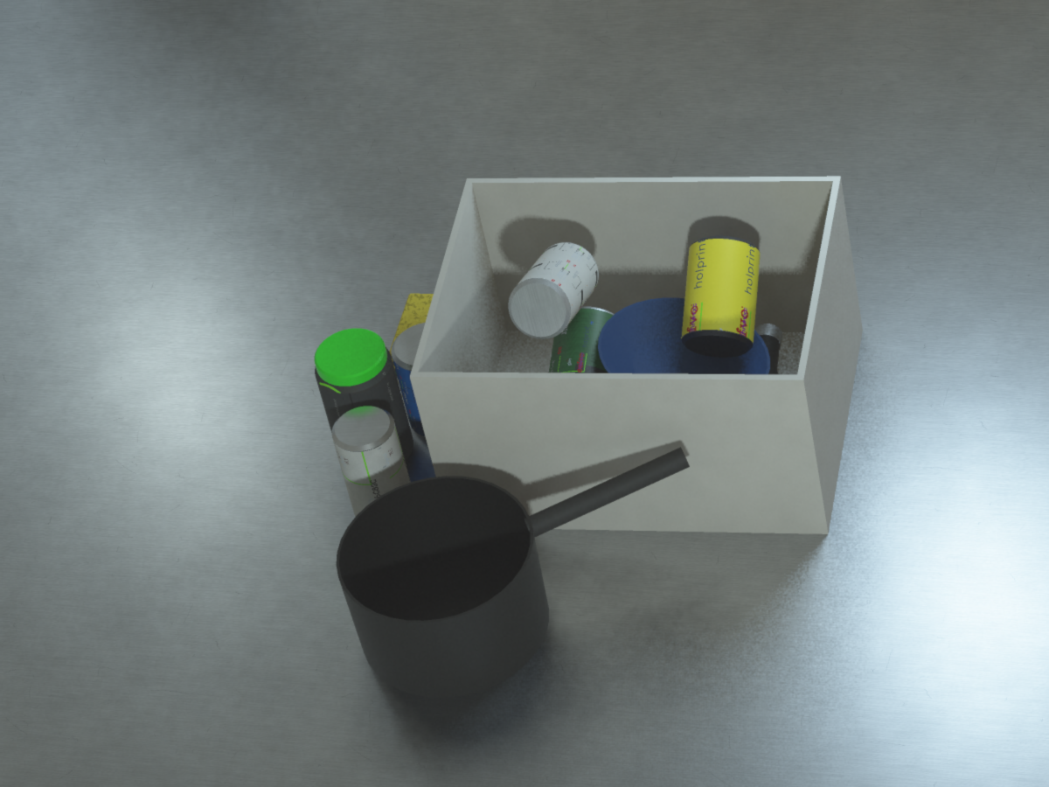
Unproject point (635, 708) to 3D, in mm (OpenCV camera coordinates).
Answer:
(109, 310, 3613)

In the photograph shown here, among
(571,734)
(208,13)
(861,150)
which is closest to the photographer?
(571,734)

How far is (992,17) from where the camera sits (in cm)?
428.4

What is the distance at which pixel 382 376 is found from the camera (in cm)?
382.5

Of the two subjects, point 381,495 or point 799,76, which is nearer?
point 381,495

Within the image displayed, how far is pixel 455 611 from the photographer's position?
374.2 cm

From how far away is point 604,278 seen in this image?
3.949m

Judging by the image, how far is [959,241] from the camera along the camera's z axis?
401.8 cm

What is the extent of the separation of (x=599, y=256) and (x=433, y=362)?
27.8 cm

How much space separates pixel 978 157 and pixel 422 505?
2.647 feet

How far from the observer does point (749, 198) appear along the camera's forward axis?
12.563 feet

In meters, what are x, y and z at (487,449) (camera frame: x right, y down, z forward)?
(-0.038, 0.057, 3.740)

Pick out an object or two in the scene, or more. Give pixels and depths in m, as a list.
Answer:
- can (720, 296): 3.771 m

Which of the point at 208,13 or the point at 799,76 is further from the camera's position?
the point at 208,13

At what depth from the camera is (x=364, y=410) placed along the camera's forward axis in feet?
12.484

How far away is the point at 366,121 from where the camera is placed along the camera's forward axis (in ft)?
14.240

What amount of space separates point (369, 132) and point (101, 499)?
0.625 meters

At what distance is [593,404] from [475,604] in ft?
0.816
